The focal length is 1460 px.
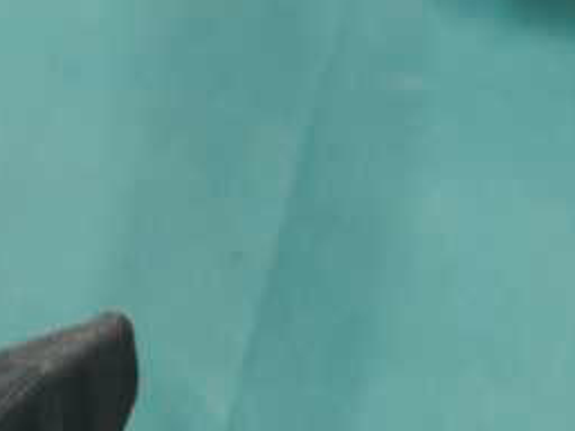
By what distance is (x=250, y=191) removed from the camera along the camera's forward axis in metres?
0.391

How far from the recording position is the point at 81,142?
39.6 centimetres

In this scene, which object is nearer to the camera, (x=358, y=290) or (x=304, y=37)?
(x=358, y=290)

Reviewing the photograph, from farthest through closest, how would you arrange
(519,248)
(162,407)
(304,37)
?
(304,37) > (519,248) > (162,407)

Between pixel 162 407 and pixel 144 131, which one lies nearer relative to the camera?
pixel 162 407

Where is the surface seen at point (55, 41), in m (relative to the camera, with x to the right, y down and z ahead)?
(-0.064, -0.048, 0.414)

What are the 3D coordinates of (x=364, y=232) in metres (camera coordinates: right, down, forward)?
(0.020, 0.004, 0.386)

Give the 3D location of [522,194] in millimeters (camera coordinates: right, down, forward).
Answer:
(64, -6, 395)

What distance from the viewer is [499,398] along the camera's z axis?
0.362 metres

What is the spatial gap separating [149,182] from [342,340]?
68 millimetres

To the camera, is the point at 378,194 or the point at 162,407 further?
the point at 378,194

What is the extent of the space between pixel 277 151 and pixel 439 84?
0.052 metres

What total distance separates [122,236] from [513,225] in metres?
0.103

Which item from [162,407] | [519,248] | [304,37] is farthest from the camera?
[304,37]

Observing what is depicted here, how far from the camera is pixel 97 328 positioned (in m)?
0.143

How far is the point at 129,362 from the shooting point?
0.500 ft

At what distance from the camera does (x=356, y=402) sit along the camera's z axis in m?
0.359

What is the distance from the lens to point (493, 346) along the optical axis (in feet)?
1.213

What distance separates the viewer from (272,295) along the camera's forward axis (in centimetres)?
37.4

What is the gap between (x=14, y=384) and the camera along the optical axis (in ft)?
0.404

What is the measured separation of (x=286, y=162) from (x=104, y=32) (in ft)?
0.216

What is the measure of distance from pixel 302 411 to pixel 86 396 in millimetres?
223

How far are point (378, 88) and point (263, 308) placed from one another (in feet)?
0.256
